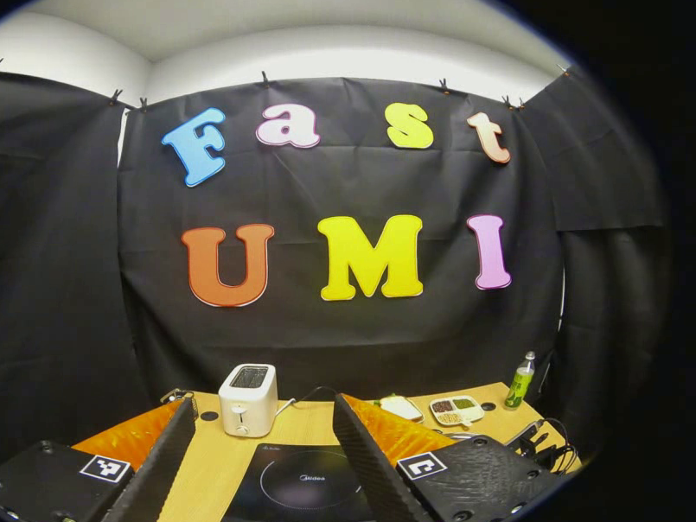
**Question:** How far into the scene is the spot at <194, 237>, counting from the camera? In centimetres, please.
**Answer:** 84.3

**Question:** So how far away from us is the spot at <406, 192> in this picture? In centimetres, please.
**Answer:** 96.2

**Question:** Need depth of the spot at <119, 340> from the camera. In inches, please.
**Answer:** 26.6

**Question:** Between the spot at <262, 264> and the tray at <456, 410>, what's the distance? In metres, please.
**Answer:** 0.823

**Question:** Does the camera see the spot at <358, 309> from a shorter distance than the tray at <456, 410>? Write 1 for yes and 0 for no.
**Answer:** 0

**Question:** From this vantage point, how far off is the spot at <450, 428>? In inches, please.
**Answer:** 23.2

